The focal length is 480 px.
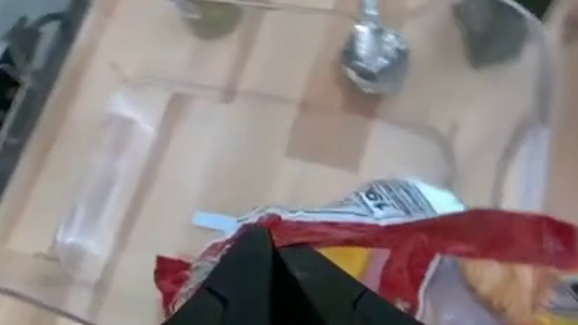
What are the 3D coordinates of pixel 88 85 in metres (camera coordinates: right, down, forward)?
(-0.146, -0.056, 0.337)

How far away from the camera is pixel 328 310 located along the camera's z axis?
0.07m

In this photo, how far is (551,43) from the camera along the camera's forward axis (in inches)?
11.86

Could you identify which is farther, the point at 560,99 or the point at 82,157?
the point at 82,157

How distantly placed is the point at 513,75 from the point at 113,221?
0.840 ft

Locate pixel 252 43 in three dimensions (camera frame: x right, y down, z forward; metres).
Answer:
(-0.026, -0.081, 0.331)

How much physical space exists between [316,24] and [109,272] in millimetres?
209

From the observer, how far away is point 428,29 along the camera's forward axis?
31.6 centimetres

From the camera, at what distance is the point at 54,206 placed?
30.7 cm

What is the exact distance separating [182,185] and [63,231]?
8.6 cm

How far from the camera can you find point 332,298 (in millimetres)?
72

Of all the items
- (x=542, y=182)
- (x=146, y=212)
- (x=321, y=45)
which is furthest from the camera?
(x=321, y=45)

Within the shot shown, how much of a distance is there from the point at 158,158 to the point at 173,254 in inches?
2.54

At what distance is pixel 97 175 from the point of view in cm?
31.2

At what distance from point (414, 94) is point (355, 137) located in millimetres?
44

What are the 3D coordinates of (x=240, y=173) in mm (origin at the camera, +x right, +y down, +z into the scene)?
(-31, 7, 299)

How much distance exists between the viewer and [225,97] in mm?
319

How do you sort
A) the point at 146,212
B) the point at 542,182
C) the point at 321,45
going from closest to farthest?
the point at 542,182
the point at 146,212
the point at 321,45

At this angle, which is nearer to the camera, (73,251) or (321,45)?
(73,251)

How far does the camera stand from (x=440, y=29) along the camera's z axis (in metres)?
0.32

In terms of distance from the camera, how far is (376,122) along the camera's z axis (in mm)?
299

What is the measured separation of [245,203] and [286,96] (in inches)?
2.94

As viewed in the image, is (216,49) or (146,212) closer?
(146,212)
